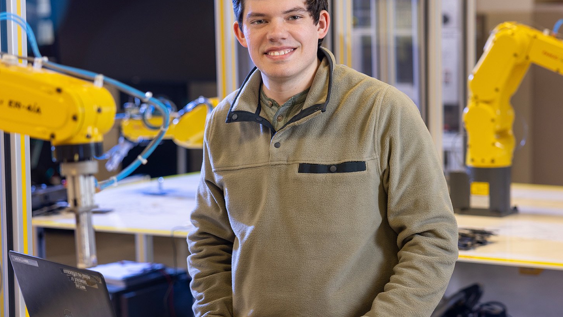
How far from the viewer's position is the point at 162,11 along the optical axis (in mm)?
5438

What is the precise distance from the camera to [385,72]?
3456 millimetres

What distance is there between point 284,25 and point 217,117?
11.6 inches

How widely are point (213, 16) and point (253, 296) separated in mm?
4025

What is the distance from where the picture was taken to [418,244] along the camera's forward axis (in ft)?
4.76

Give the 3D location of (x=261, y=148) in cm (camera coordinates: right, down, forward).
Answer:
(-4, -2, 154)

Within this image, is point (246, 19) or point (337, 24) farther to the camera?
point (337, 24)

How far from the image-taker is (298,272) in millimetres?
1483

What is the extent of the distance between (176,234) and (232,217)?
126cm

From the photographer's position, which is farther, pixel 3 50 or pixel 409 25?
pixel 409 25

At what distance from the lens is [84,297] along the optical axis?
1.29 meters

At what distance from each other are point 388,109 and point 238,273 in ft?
1.52

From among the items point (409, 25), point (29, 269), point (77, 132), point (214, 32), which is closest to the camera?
point (77, 132)

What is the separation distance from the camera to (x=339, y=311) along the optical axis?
4.84 ft

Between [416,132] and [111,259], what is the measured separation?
13.5ft

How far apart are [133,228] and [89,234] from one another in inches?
75.6

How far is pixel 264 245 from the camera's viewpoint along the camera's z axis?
4.97 feet

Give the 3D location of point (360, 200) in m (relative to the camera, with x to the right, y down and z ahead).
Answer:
(0.15, 0.08, 1.47)

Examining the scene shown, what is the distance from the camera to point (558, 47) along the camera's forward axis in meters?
2.92

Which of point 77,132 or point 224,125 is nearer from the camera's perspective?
point 77,132

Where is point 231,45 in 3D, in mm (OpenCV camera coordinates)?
(-202, -460, 3064)

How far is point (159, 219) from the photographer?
3.12 metres

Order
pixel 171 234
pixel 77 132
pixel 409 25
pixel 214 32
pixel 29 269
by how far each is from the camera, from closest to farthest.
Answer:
pixel 77 132 < pixel 29 269 < pixel 171 234 < pixel 409 25 < pixel 214 32
